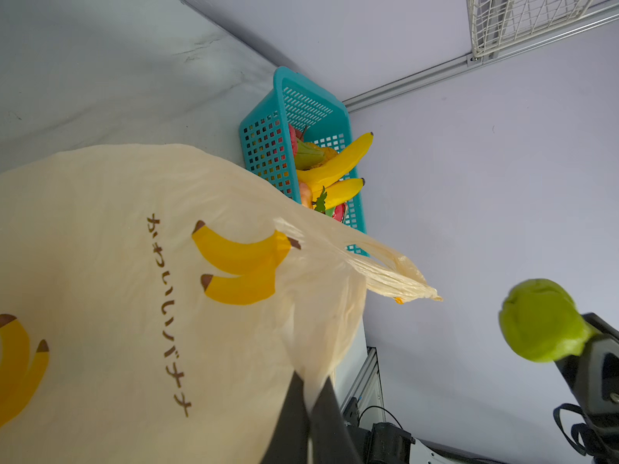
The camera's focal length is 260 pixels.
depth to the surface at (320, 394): 0.076 m
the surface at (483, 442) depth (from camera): 0.733 m
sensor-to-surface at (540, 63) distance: 0.581 m
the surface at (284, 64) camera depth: 0.548 m
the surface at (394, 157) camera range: 0.757 m
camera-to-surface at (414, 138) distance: 0.726 m
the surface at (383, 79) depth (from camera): 0.687 m
